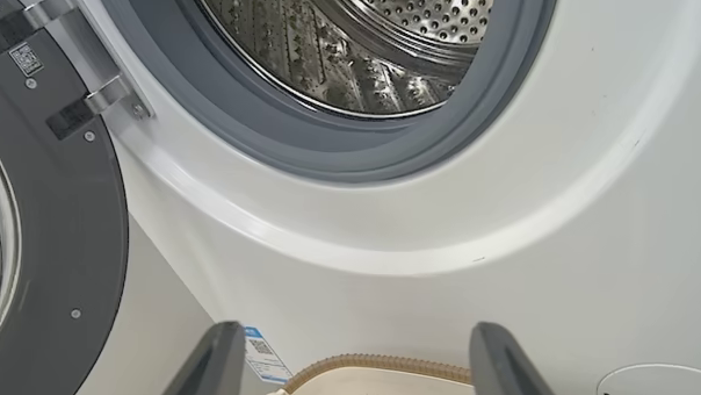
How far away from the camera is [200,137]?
456 mm

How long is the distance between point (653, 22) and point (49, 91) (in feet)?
1.286

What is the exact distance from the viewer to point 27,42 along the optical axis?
1.334 ft

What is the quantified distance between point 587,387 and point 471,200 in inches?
6.89

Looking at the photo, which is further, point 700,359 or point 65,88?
point 65,88

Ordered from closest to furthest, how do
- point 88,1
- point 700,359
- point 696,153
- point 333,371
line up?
1. point 696,153
2. point 700,359
3. point 88,1
4. point 333,371

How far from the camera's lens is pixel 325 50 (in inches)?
22.56

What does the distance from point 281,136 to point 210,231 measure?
0.144 metres

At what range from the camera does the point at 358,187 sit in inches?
16.58

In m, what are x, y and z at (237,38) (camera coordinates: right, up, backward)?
(-0.094, 0.128, -0.475)

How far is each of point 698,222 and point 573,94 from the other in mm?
93

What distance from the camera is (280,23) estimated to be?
544 millimetres

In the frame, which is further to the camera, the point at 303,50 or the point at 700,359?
the point at 303,50

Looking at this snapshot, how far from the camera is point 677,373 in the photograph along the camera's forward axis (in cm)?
37.0

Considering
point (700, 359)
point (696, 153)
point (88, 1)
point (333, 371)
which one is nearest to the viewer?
point (696, 153)

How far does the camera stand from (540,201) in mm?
355

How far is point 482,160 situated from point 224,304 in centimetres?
35.5

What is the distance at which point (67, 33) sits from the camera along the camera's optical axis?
0.423 m

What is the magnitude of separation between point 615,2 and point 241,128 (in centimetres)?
26.2

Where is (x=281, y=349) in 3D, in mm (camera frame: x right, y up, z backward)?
(-77, -168, -613)

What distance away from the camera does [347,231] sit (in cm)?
45.1

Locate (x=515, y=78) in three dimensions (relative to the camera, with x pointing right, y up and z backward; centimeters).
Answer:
(8.9, 6.4, -31.7)
